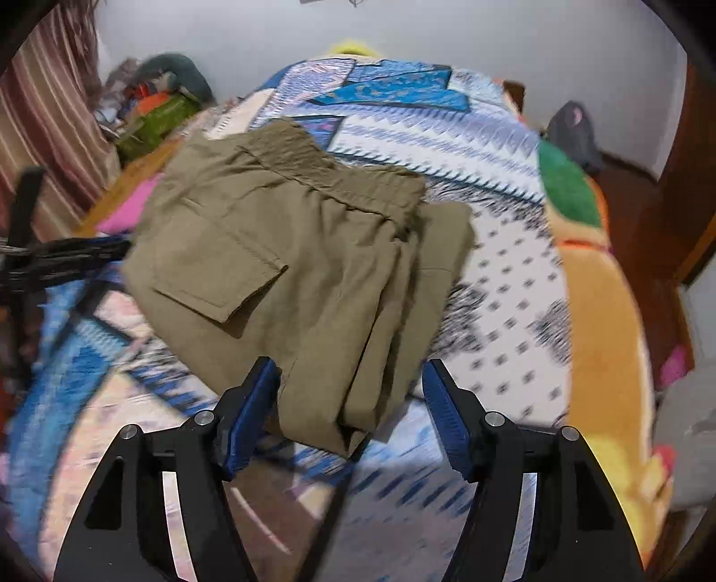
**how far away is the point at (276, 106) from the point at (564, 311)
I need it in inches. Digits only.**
23.7

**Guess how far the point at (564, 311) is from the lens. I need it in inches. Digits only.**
6.1

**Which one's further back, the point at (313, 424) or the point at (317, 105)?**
point at (317, 105)

